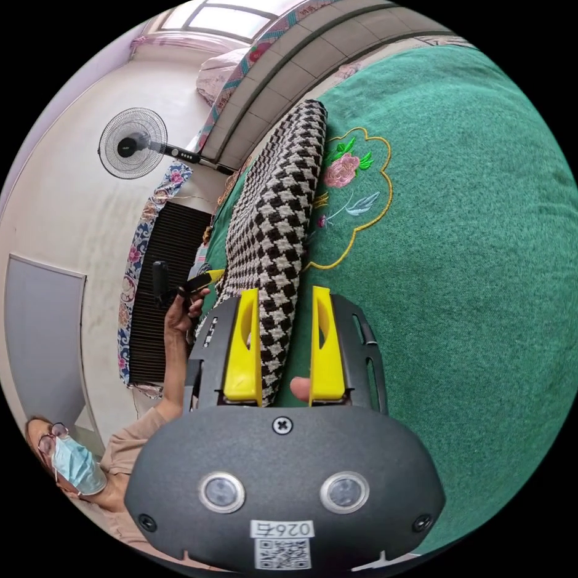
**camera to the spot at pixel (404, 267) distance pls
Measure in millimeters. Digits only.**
171

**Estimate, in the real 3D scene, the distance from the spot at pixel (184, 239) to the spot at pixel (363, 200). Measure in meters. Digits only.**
1.525

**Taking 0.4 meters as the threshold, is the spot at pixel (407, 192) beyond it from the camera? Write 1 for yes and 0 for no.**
0

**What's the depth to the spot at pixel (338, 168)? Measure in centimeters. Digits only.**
28.0

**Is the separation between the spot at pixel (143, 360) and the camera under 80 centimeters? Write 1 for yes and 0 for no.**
0

